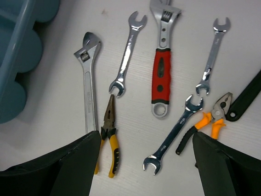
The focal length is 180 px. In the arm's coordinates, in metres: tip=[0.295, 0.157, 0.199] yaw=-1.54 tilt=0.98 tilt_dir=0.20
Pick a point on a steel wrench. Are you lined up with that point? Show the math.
Steel wrench: pixel (173, 137)
Spot straight below the gripper: (173, 131)
Gap right in the image ≈ 0.000 m
Gap up in the image ≈ -0.010 m
Image right, in the arm's axes = (cos(yaw), sin(yaw)) = (cos(-1.54), sin(-1.54)) = (0.031, -1.000)
Image up, in the arm's axes = (-sin(yaw), cos(yaw)) = (1.000, 0.031)
Move = gap right × image right + gap up × image up = 0.000 × (0.031, -1.000) + (-0.010) × (1.000, 0.031) = (-0.010, 0.000) m
Goal = tip + move = (0.295, 0.157) + (-0.010, 0.000) = (0.285, 0.157) m
Distance to move = √((-0.010)² + 0.000²) = 0.010 m
Lined up (within 0.02 m)? 0.010 < 0.02, so yes
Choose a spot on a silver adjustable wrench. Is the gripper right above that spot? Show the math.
Silver adjustable wrench: pixel (88, 87)
Spot straight below the gripper: (173, 131)
Gap right in the image ≈ -0.178 m
Gap up in the image ≈ 0.094 m
Image right, in the arm's axes = (cos(yaw), sin(yaw)) = (cos(-1.54), sin(-1.54)) = (0.031, -1.000)
Image up, in the arm's axes = (-sin(yaw), cos(yaw)) = (1.000, 0.031)
Move = gap right × image right + gap up × image up = -0.178 × (0.031, -1.000) + 0.094 × (1.000, 0.031) = (0.088, 0.181) m
Goal = tip + move = (0.295, 0.157) + (0.088, 0.181) = (0.383, 0.338) m
Distance to move = √(0.088² + 0.181²) = 0.201 m
Lined up (within 0.02 m)? 0.201 ≥ 0.02, so no
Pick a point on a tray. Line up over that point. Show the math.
Tray: pixel (18, 55)
Spot straight below the gripper: (173, 131)
Gap right in the image ≈ -0.290 m
Gap up in the image ≈ 0.151 m
Image right, in the arm's axes = (cos(yaw), sin(yaw)) = (cos(-1.54), sin(-1.54)) = (0.031, -1.000)
Image up, in the arm's axes = (-sin(yaw), cos(yaw)) = (1.000, 0.031)
Move = gap right × image right + gap up × image up = -0.290 × (0.031, -1.000) + 0.151 × (1.000, 0.031) = (0.142, 0.295) m
Goal = tip + move = (0.295, 0.157) + (0.142, 0.295) = (0.437, 0.452) m
Distance to move = √(0.142² + 0.295²) = 0.327 m
Lined up already (within 0.02 m)? 0.327 ≥ 0.02, so no
